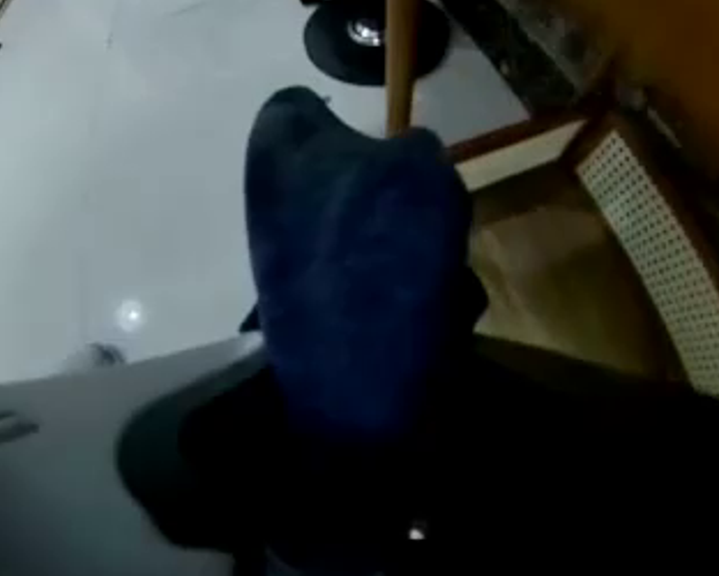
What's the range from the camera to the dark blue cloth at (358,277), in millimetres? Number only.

80

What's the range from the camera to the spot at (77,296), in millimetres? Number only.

537

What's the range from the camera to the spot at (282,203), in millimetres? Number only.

93

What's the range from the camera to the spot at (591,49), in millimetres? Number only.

316

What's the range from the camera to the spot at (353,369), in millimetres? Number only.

81

